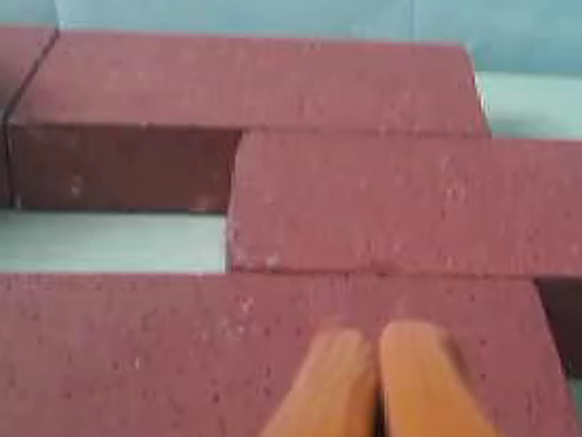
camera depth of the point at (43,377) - 0.36 m.
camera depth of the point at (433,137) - 0.50 m.
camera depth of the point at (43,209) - 0.54 m.
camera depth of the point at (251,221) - 0.44 m.
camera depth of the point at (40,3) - 0.73 m.
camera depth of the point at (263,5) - 0.71 m.
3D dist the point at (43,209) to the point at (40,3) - 0.25 m.
